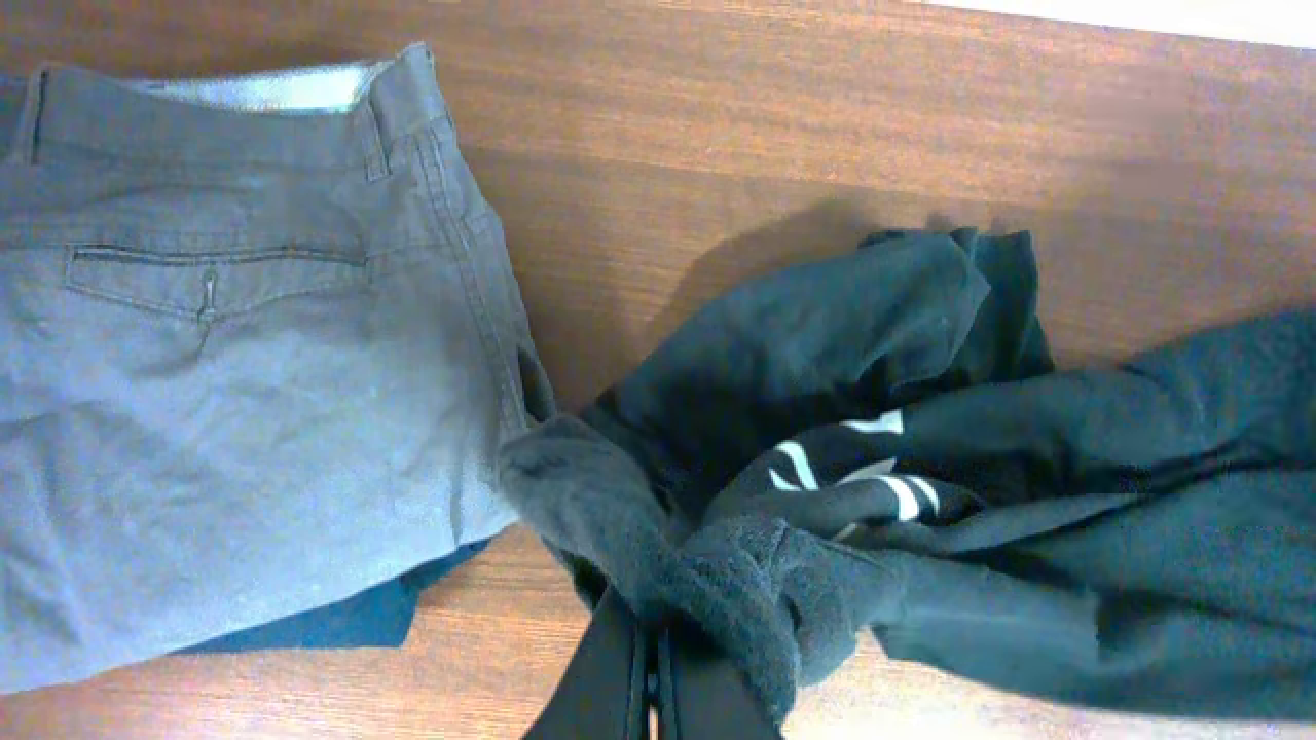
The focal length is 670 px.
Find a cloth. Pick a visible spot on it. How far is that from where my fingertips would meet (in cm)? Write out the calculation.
Where the fingertips would meet: pixel (653, 608), depth ~ 9.5 cm
Cloth: pixel (844, 473), depth ~ 35.7 cm
Ahead = object depth - fingertip depth = 35.7 - 9.5 = 26.2 cm
Right of the fingertips ~ 9.9 cm
Down from the fingertips ~ 2.1 cm
Distance = sqrt(ahead**2 + right**2 + down**2) = sqrt(26.2**2 + 9.9**2 + 2.1**2) = 28.1 cm
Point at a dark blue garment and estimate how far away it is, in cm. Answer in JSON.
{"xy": [362, 619], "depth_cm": 32.0}
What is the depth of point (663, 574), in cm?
8.9
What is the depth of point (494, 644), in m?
0.366
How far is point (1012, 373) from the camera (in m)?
0.404
